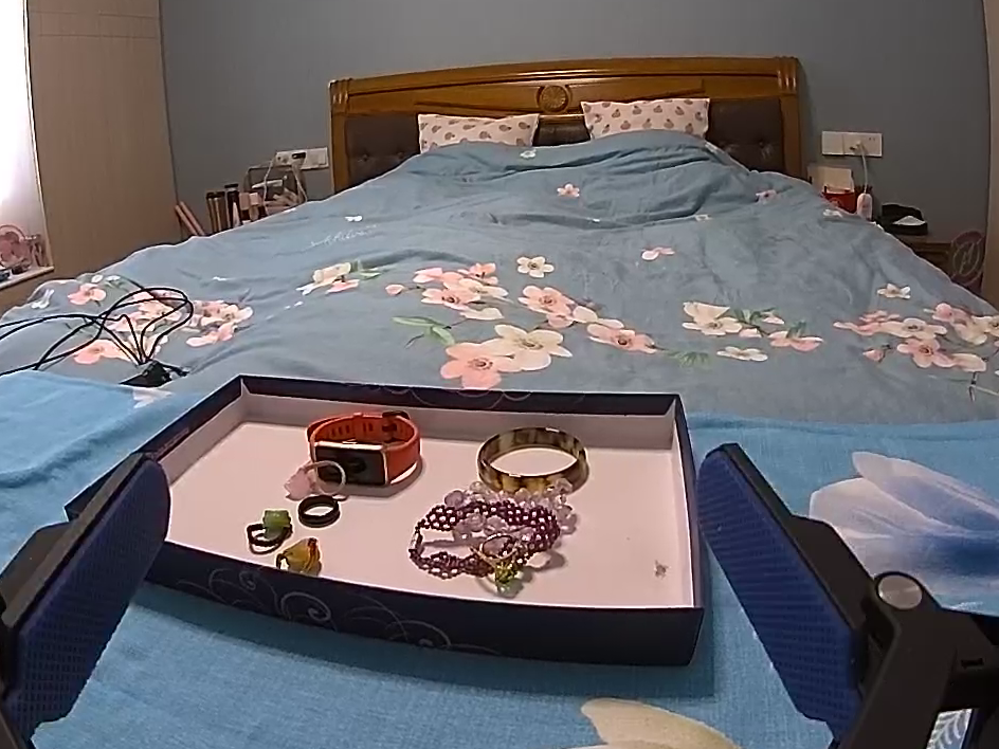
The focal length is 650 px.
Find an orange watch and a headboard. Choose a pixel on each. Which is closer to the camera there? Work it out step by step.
Orange watch: pixel (351, 450), depth: about 35.0 cm
Headboard: pixel (757, 106), depth: about 200.0 cm
Compare the depths: 35.0 < 200.0
Answer: orange watch
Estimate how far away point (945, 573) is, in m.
0.20
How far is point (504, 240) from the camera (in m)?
1.15
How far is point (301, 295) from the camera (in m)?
1.00
